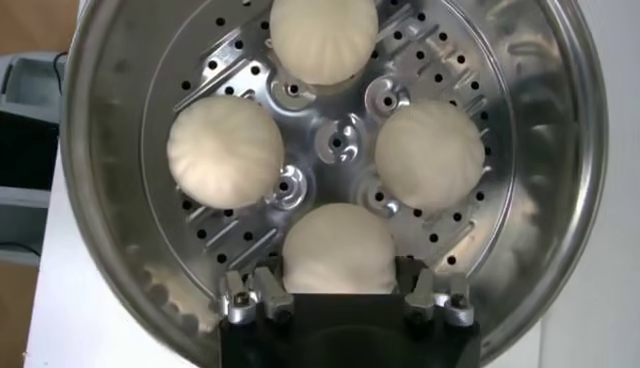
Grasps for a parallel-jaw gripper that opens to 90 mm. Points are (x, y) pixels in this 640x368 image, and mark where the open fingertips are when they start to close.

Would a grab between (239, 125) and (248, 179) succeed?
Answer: No

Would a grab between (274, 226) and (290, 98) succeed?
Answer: No

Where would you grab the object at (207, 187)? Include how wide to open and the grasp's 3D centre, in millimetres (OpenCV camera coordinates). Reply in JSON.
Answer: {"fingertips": [[196, 211], [263, 97]], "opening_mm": 90, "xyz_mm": [-64, -21, 223]}

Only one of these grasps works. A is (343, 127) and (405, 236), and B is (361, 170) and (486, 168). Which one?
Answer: B

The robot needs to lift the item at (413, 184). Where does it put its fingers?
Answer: [[402, 97], [445, 218]]

